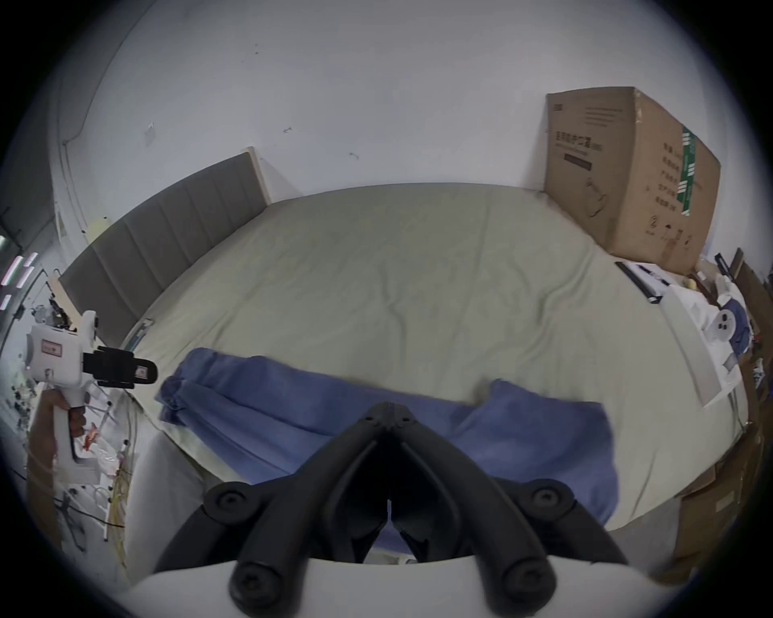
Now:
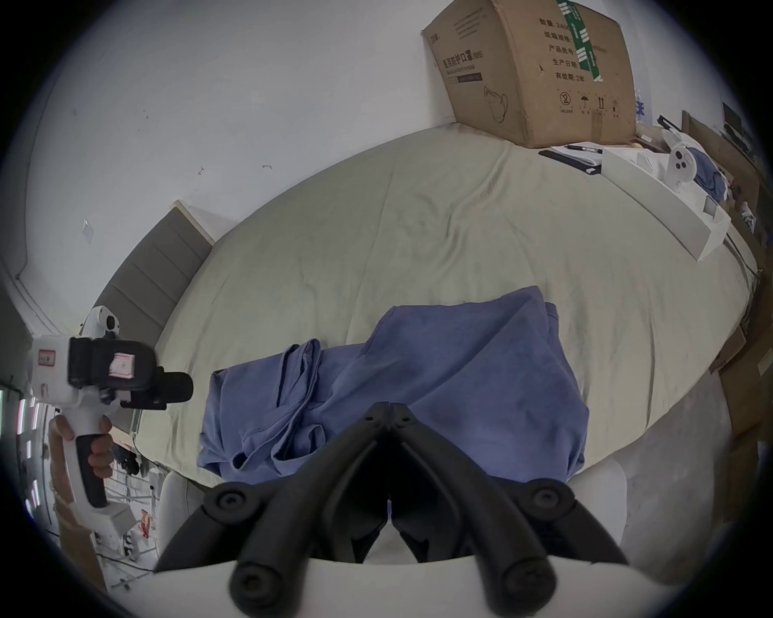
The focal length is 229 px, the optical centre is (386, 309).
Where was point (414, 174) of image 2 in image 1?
[508, 237]
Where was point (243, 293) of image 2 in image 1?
[306, 280]
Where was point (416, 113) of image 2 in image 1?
[513, 168]
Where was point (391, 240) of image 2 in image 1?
[487, 303]
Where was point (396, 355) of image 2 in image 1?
[494, 428]
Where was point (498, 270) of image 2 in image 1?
[572, 374]
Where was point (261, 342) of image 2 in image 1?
[327, 350]
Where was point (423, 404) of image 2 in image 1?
[507, 474]
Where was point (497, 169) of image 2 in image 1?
[582, 268]
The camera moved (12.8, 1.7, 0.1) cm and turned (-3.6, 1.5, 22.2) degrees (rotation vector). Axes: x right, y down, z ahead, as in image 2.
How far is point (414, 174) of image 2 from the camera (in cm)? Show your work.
Same point in image 1: (508, 237)
Lens distortion: too large to triangulate
Estimated depth ~ 49.1 cm
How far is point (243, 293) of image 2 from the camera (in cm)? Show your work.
Same point in image 1: (306, 280)
Lens distortion: too large to triangulate
Estimated depth ~ 45.5 cm
